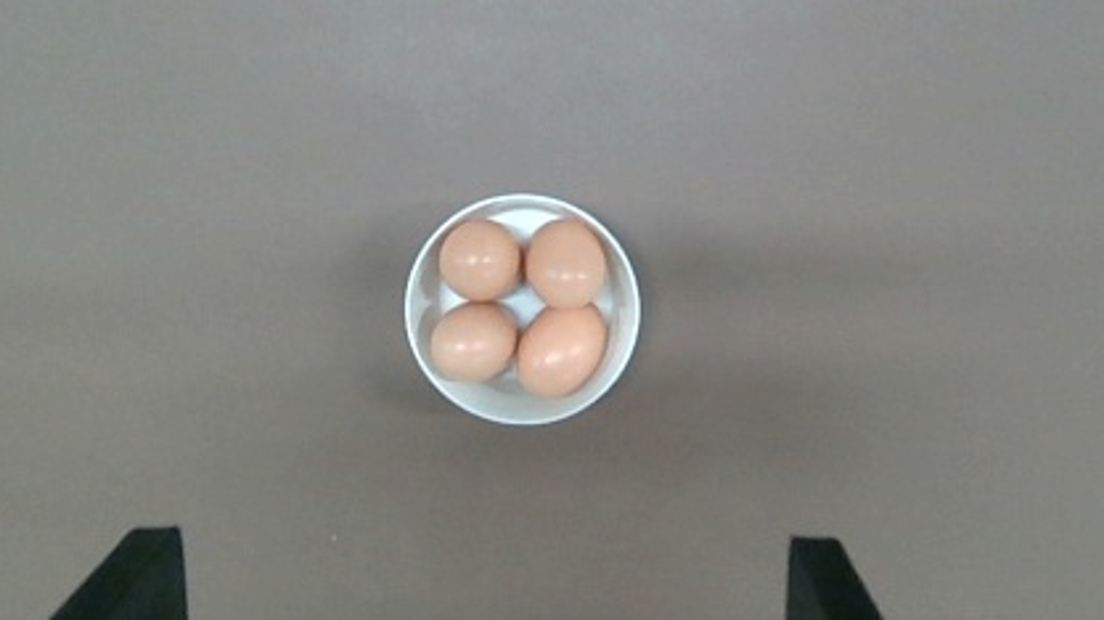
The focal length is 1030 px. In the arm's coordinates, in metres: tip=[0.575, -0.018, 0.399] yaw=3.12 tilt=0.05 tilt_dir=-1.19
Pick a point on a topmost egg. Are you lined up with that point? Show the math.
Topmost egg: at (565, 253)
Spot straight below the gripper: (548, 253)
Error right in the image ≈ 0.009 m
Error up in the image ≈ 0.000 m
Image right, in the arm's axes = (cos(yaw), sin(yaw)) = (cos(3.12), sin(3.12)) = (-1.000, 0.022)
Image up, in the arm's axes = (-sin(yaw), cos(yaw)) = (-0.022, -1.000)
Move = error right * image right + error up * image up = 0.009 * (-1.000, 0.022) + 0.000 * (-0.022, -1.000) = (-0.009, 0.000) m
New position = tip + move = (0.575, -0.018) + (-0.009, 0.000) = (0.566, -0.018) m
Distance to move = sqrt((-0.009)^2 + 0.000^2) = 0.009 m
Lined up (within 0.02 m)? 0.009 < 0.02, so yes
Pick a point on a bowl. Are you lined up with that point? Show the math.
Bowl: at (522, 213)
Spot straight below the gripper: (548, 253)
Error right in the image ≈ -0.013 m
Error up in the image ≈ 0.018 m
Image right, in the arm's axes = (cos(yaw), sin(yaw)) = (cos(3.12), sin(3.12)) = (-1.000, 0.022)
Image up, in the arm's axes = (-sin(yaw), cos(yaw)) = (-0.022, -1.000)
Move = error right * image right + error up * image up = -0.013 * (-1.000, 0.022) + 0.018 * (-0.022, -1.000) = (0.013, -0.018) m
New position = tip + move = (0.575, -0.018) + (0.013, -0.018) = (0.588, -0.036) m
Distance to move = sqrt(0.013^2 + (-0.018)^2) = 0.022 m
Lined up (within 0.02 m)? 0.022 >= 0.02, so no
